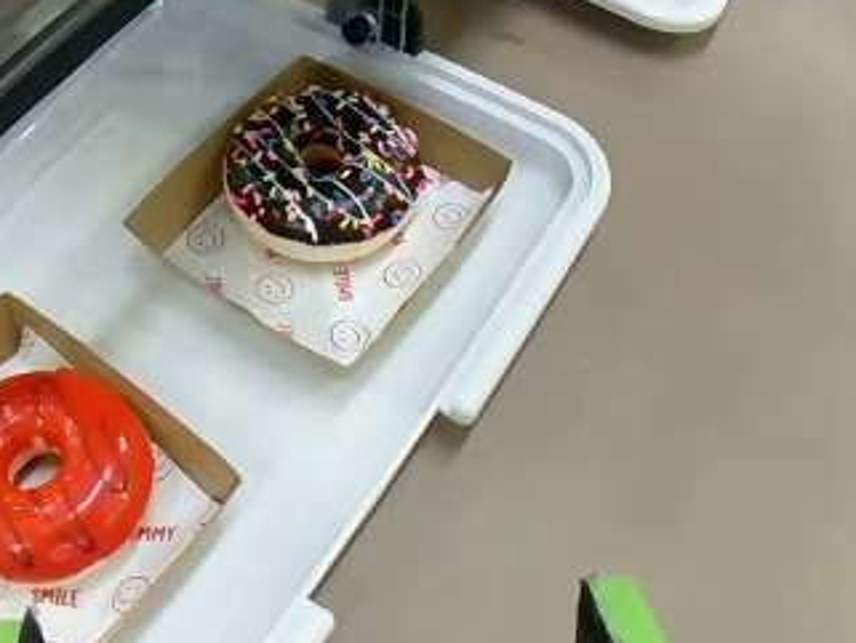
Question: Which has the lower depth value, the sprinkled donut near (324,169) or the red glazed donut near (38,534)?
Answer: the red glazed donut

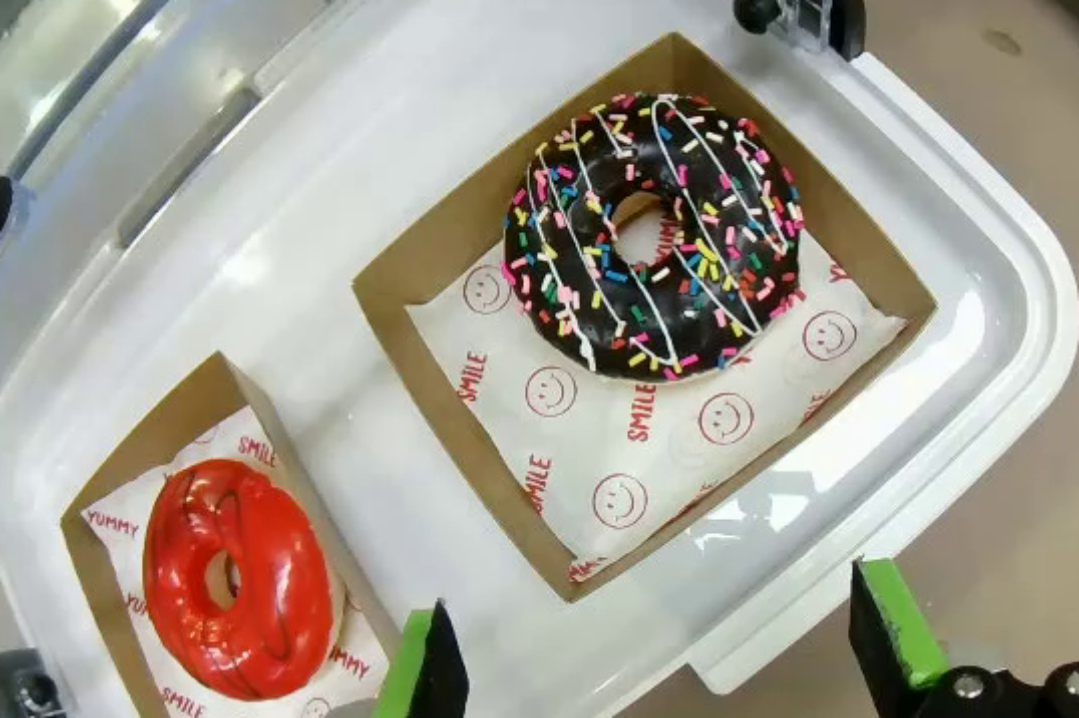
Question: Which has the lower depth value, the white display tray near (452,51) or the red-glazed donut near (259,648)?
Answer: the red-glazed donut

